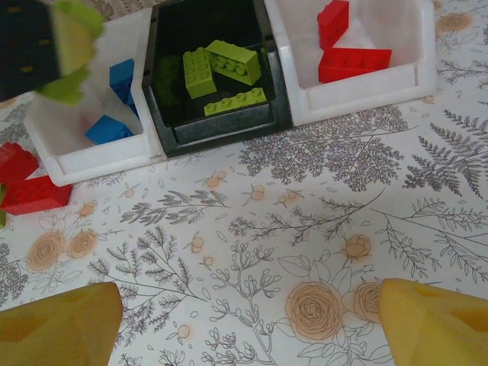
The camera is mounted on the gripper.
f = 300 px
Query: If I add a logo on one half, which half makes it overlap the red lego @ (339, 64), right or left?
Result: right
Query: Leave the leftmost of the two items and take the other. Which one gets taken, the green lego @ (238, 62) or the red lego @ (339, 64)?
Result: the red lego
